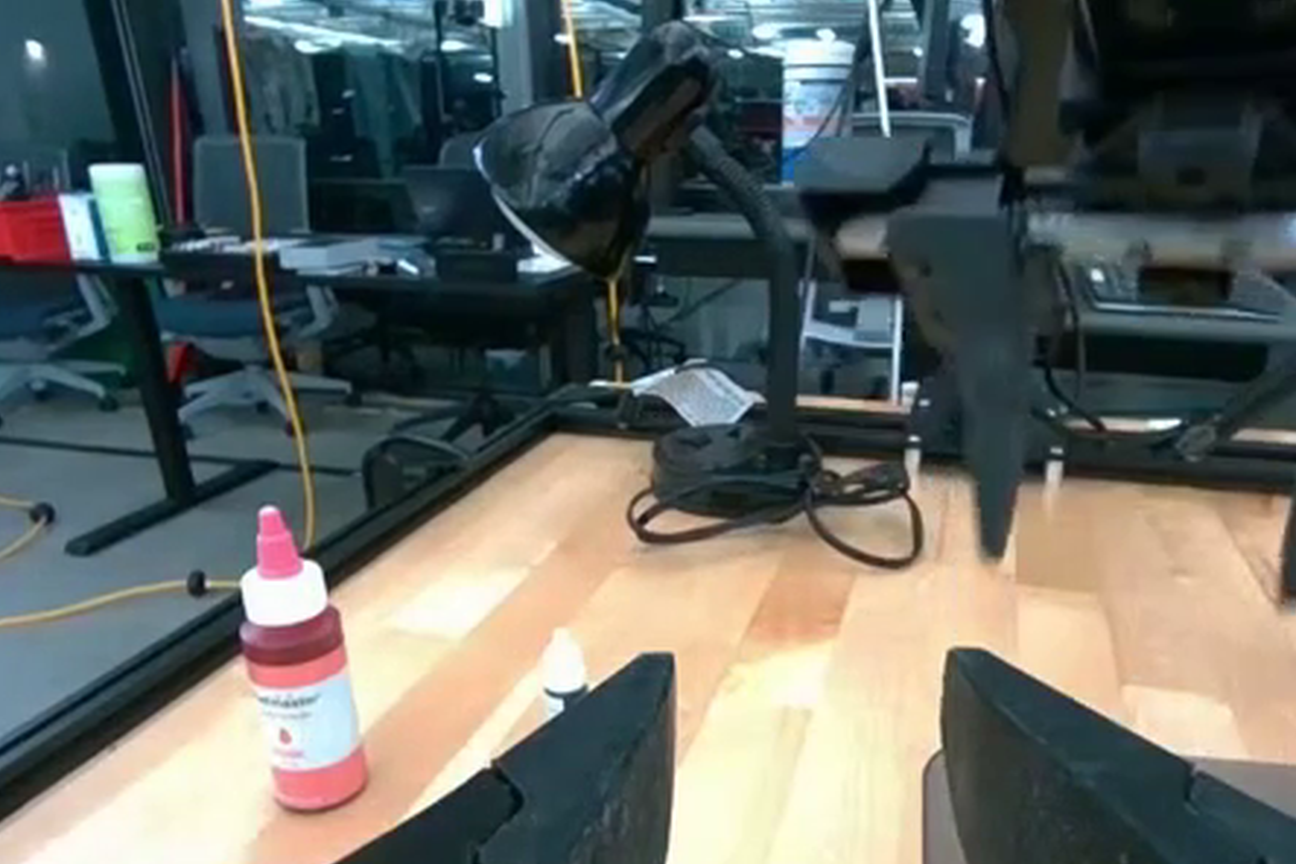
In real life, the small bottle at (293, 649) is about 11.8 centimeters long.
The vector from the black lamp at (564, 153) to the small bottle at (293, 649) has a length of 39.8 centimeters.
